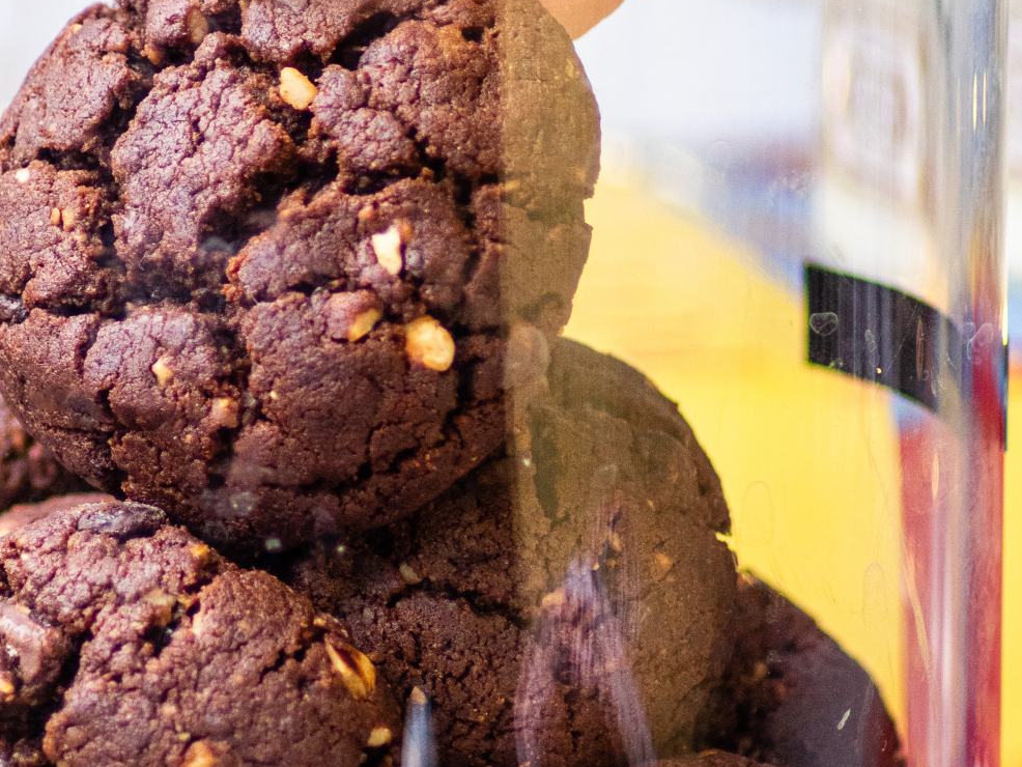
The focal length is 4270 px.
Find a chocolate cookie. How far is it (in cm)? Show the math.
Location: (288, 232)
Endpoints: (30, 426), (557, 28)
Size in the image = sqrt((557 - 30)^2 + (426 - 28)^2) = 660 px
Real size ≈ 5.5 cm
Depth = focal length * real size / size in the image = 4270 * 5.5 / 660 = 35.6 cm
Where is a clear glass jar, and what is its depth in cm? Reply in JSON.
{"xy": [373, 625], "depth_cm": 35.6}
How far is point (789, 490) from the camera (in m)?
0.39
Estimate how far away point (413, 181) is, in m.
0.35
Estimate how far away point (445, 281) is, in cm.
35.1
